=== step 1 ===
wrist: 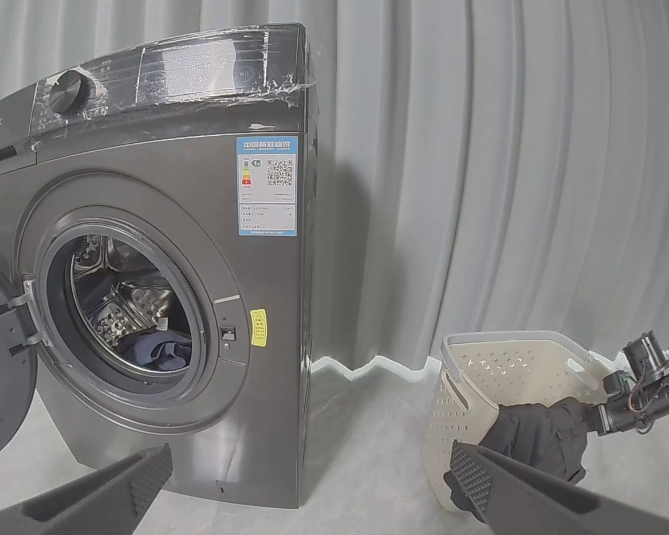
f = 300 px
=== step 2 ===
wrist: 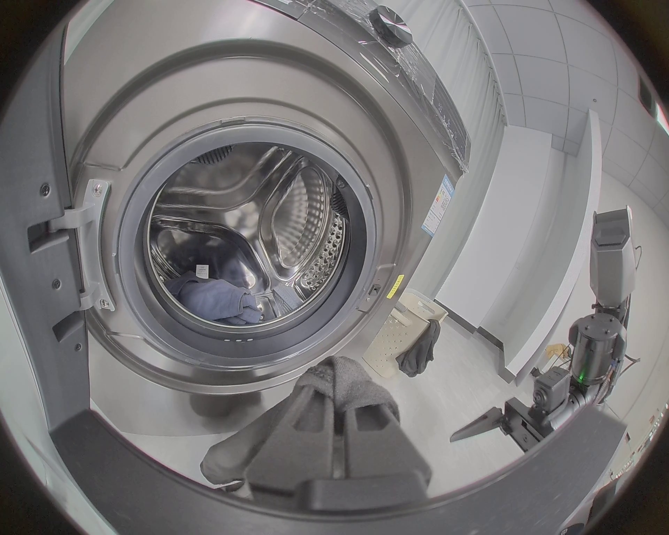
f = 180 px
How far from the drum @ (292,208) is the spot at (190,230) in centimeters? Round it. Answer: 27 centimetres
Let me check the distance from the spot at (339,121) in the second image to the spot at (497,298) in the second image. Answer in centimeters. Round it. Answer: 260 centimetres
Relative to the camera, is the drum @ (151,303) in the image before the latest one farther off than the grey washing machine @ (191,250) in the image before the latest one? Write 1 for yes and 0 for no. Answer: 1
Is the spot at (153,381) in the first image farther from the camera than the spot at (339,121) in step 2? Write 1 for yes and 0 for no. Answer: 1
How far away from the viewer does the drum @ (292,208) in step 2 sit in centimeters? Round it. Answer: 49 centimetres
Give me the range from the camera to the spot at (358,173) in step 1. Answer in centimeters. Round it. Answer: 86 centimetres
